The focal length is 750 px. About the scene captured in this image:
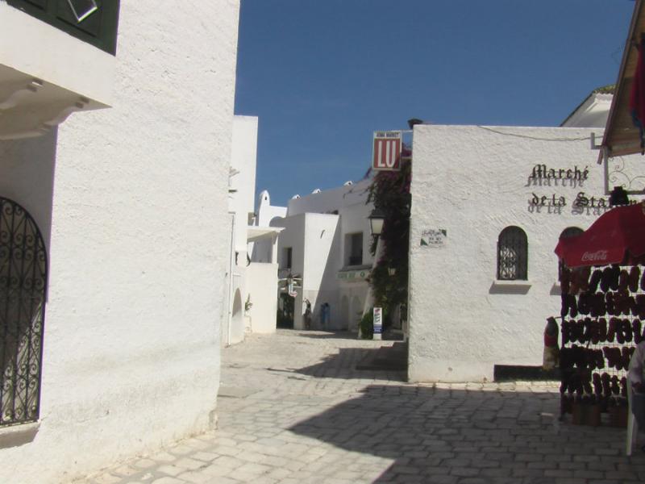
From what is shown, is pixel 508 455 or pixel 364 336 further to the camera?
pixel 364 336

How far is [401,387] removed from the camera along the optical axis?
41.2 feet

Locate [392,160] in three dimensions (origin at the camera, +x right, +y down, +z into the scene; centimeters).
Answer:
(139, -162, 1495)

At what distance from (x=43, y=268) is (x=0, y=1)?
2.11 m

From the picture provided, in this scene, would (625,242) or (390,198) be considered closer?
(625,242)

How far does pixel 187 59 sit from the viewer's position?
774cm

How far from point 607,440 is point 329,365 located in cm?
875

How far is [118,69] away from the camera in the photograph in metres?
6.80

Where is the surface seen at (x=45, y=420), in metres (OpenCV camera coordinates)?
(-2.16, 1.39, 5.83)

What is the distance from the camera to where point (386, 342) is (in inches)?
953

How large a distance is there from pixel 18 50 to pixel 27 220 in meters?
1.52

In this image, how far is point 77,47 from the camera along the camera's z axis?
5.09 m

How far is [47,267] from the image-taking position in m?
5.79

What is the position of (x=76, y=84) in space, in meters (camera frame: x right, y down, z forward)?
(-1.65, -1.06, 5.04)

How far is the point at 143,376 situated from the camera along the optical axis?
713 centimetres

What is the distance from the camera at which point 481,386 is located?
12.5 meters

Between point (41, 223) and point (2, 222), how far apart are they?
0.34m

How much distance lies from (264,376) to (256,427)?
5412 mm

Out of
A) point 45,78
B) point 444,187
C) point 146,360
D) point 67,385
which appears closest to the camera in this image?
point 45,78

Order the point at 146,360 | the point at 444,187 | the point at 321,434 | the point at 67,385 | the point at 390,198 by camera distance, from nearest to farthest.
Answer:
the point at 67,385 → the point at 146,360 → the point at 321,434 → the point at 444,187 → the point at 390,198

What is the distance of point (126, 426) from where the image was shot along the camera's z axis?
6.90 metres

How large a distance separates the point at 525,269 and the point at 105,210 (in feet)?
27.6
